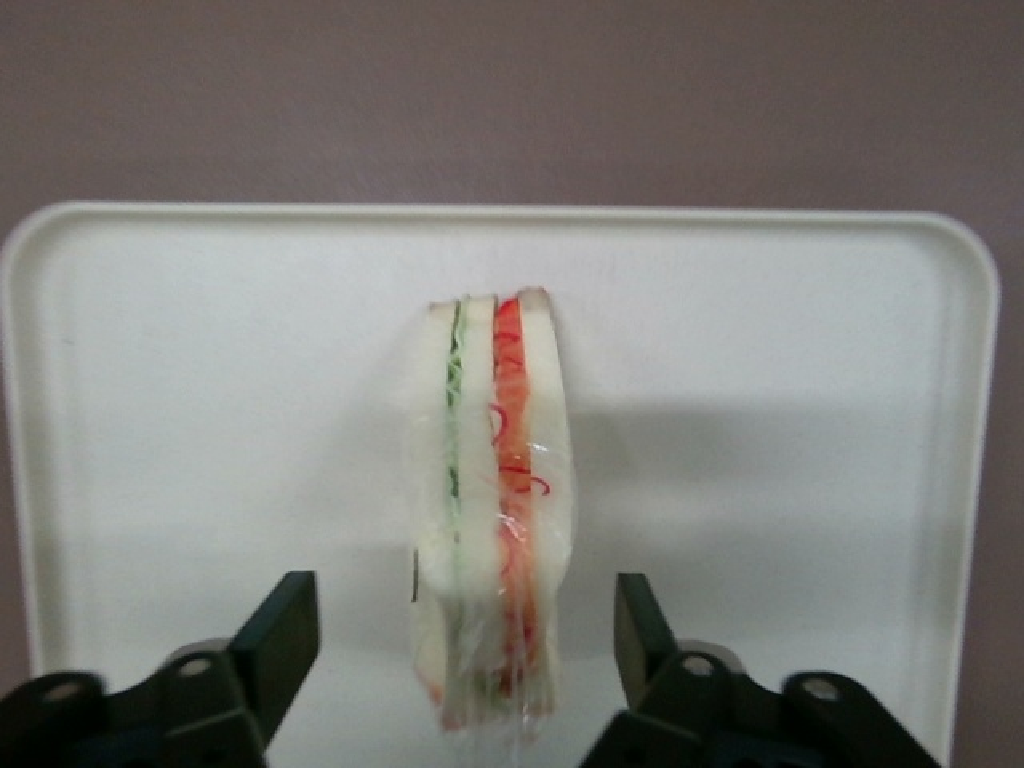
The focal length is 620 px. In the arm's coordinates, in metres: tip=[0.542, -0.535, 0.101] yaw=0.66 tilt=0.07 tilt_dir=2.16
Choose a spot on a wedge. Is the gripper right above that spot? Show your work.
Wedge: at (488, 482)
Spot straight below the gripper: (474, 560)
Offset right in the picture ≈ 0.005 m
Offset up in the picture ≈ 0.021 m
Picture right, in the arm's axes = (cos(yaw), sin(yaw)) = (cos(0.66), sin(0.66)) = (0.790, 0.613)
Picture up, in the arm's axes = (-sin(yaw), cos(yaw)) = (-0.613, 0.790)
Move = offset right × picture right + offset up × picture up = 0.005 × (0.790, 0.613) + 0.021 × (-0.613, 0.790) = (-0.009, 0.020) m
Target = tip + move = (0.542, -0.535) + (-0.009, 0.020) = (0.533, -0.515) m
Distance to move = √((-0.009)² + 0.020²) = 0.022 m
Lined up (within 0.02 m)? 0.022 ≥ 0.02, so no
